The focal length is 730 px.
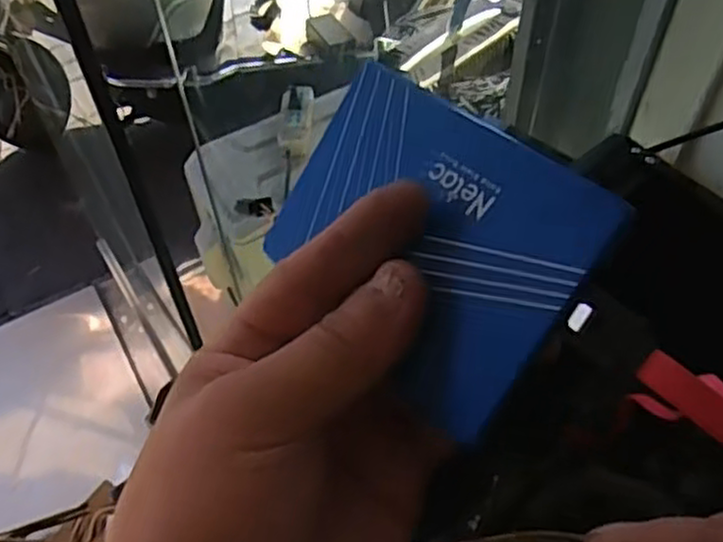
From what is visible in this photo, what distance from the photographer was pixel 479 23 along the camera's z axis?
4.149ft

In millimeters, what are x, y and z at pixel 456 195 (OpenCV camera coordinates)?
(24, -19, 189)

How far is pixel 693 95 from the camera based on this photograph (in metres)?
0.781

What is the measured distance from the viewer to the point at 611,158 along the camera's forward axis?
0.408 m

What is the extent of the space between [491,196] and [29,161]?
1.821 metres

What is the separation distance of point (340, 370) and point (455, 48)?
1169mm

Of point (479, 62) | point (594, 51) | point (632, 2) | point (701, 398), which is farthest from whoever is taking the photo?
point (479, 62)

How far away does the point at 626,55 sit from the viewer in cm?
76.7

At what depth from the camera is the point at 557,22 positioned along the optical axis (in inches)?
33.44

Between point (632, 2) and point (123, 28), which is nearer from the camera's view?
point (632, 2)

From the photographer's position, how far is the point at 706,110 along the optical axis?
776mm

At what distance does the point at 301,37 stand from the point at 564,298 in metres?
1.614

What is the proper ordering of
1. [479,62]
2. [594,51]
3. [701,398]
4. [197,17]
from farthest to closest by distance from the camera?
[197,17]
[479,62]
[594,51]
[701,398]

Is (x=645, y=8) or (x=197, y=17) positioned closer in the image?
(x=645, y=8)

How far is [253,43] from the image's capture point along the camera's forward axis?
168.9 centimetres

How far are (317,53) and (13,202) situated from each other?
817 mm

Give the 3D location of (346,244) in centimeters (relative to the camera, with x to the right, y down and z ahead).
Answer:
(-0.4, -0.7, 19.3)

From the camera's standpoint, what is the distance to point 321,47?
166.7 cm

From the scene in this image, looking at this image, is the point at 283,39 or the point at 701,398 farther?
the point at 283,39

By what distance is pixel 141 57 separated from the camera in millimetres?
1697

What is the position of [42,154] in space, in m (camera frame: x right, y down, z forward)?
(-0.757, -0.276, 1.734)

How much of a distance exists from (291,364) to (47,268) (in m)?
1.740

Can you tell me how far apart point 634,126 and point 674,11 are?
0.490 ft
